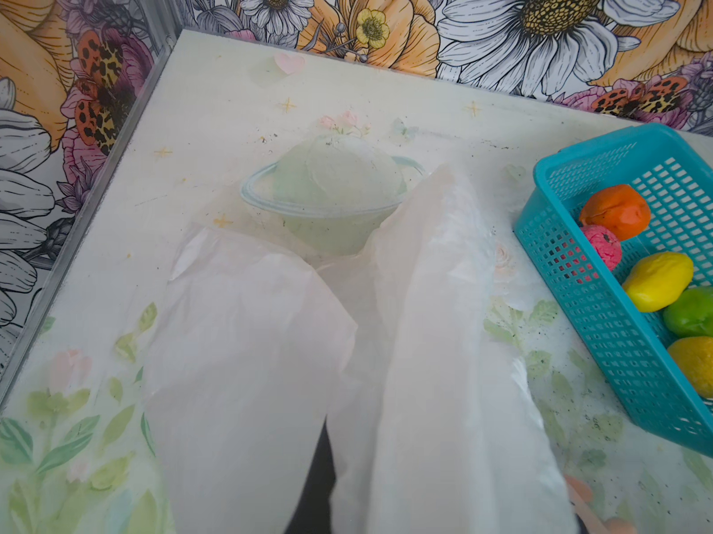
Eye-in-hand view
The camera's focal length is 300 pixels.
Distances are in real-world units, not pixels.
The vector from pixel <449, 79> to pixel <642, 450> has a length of 23.7 inches.
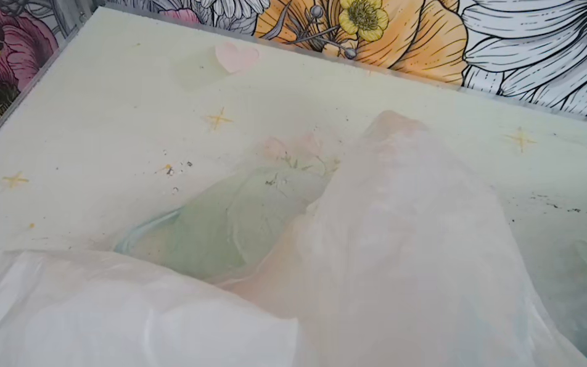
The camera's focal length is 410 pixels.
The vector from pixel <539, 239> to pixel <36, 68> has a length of 23.6 inches.
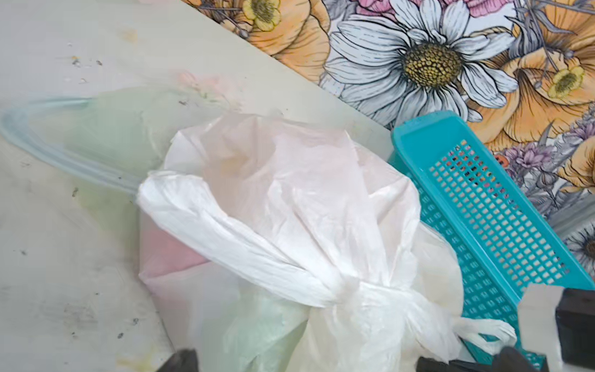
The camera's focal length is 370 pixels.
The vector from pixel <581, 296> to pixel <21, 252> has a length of 13.6 inches.
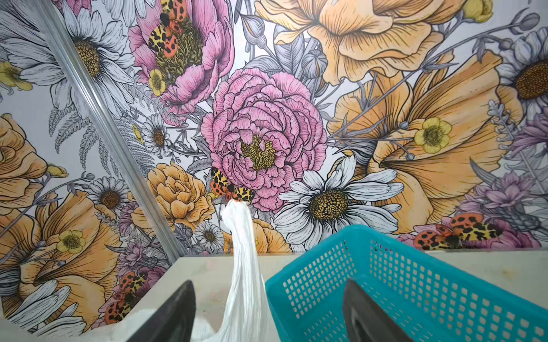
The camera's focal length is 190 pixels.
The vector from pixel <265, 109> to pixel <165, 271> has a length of 27.6 inches.
